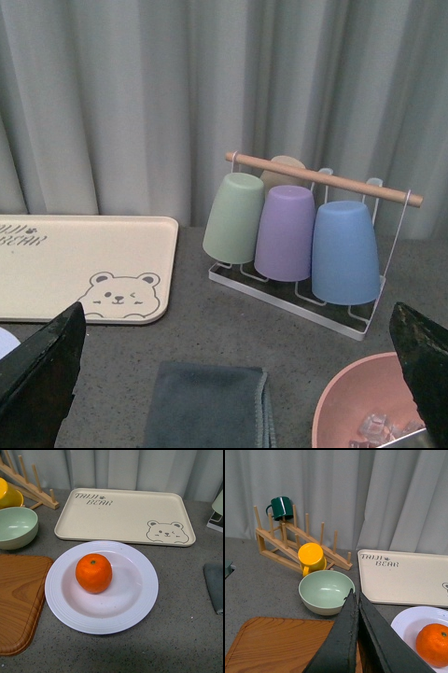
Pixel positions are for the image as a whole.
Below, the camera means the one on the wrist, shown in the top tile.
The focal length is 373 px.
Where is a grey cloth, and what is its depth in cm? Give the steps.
Position in the image: (209, 402)
Opposite edges: (151, 404), (270, 404)
Size in the image = 270 - 151 = 119 px
True size ≈ 12.1 cm
Depth = focal length * true size / size in the image = 373 * 12.1 / 119 = 37.9 cm
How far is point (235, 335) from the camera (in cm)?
46.5
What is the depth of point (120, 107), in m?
0.600
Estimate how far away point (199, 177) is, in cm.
68.3
